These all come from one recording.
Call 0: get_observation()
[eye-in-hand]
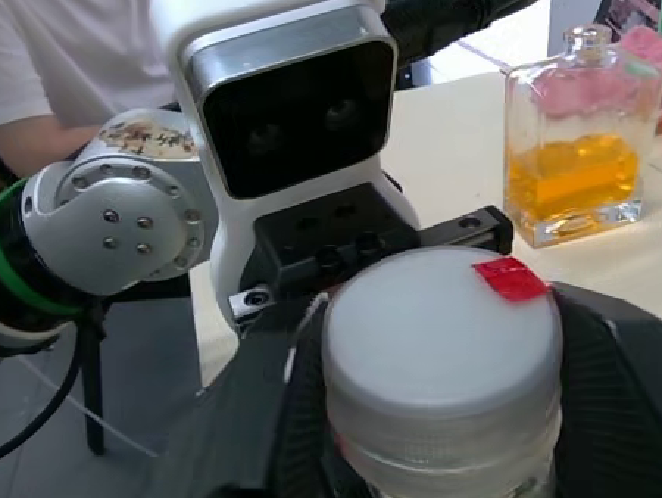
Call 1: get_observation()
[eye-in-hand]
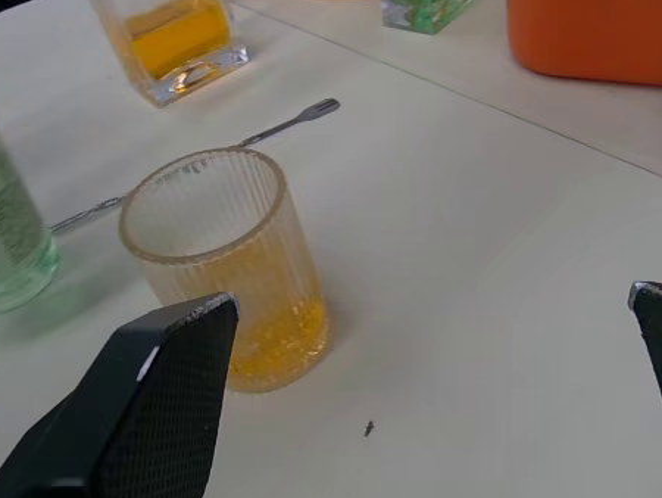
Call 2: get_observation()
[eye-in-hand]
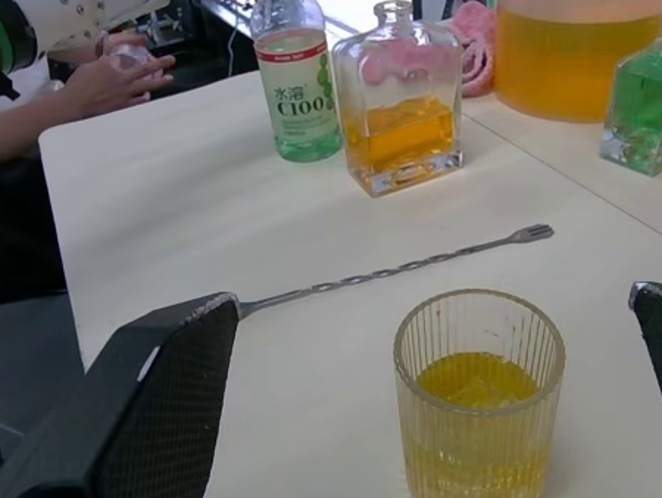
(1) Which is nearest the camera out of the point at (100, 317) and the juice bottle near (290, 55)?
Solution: The point at (100, 317)
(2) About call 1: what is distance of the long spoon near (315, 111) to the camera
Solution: 43.8 cm
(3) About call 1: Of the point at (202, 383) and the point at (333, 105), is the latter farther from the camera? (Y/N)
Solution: Y
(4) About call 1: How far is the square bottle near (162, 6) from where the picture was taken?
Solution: 44.7 cm
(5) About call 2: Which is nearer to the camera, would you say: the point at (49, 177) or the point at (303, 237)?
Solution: The point at (303, 237)
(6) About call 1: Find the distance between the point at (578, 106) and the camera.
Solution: 38.8 cm
